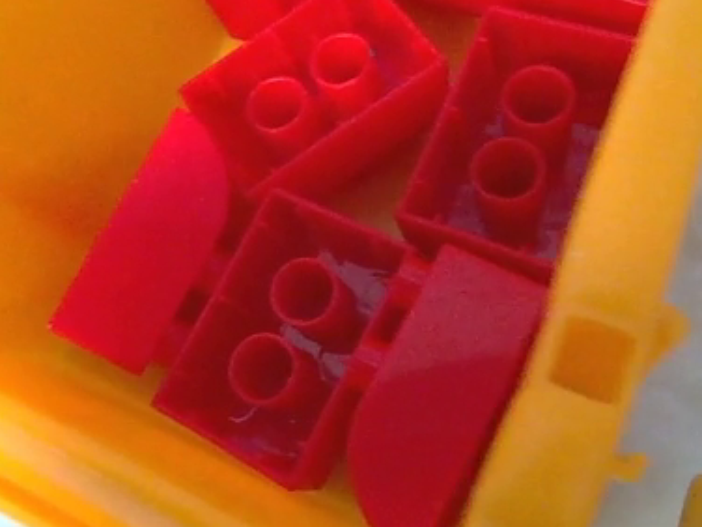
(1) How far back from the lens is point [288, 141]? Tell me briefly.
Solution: About 147 millimetres.
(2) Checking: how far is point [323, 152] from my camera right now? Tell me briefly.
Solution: Around 143 millimetres.
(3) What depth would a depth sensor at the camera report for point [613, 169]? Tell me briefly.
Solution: 76 millimetres, roughly.
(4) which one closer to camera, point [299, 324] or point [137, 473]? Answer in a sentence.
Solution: Point [137, 473] sits closer.
